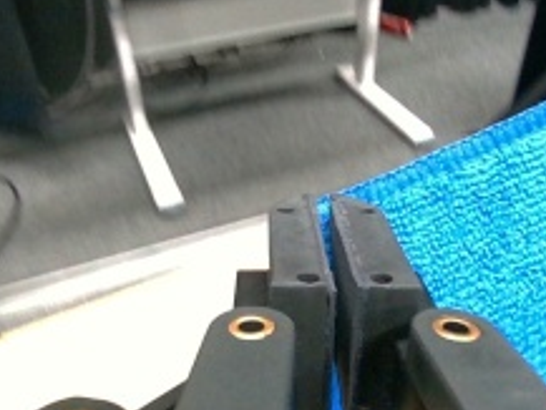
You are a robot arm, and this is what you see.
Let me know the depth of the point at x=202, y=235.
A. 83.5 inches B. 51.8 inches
B
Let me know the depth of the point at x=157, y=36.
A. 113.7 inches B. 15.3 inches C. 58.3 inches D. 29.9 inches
C
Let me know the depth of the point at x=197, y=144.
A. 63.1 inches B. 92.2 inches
A
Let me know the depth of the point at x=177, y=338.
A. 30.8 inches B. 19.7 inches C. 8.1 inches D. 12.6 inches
D
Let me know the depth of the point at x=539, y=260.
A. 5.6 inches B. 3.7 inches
A
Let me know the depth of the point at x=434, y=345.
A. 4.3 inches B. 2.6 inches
B
